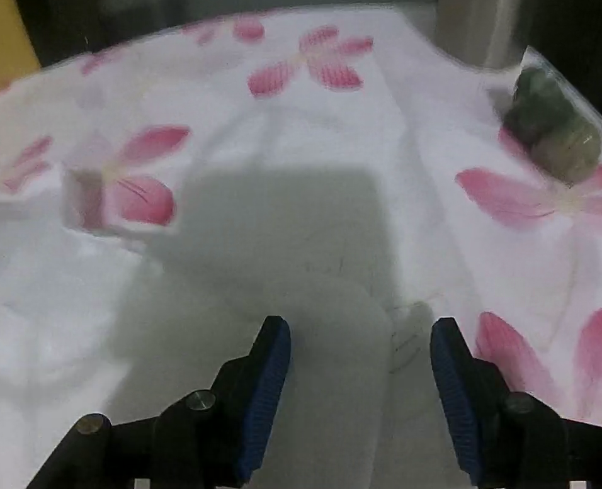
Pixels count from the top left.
(1) At which pixel can you see a flowered sheet, and how far away, in cm? Answer N/A if you can't see it.
Solution: column 553, row 203, 15.3 centimeters
(2) Need depth of the spot at column 158, row 335 from the camera. [cm]
Solution: Around 13.9 centimeters.
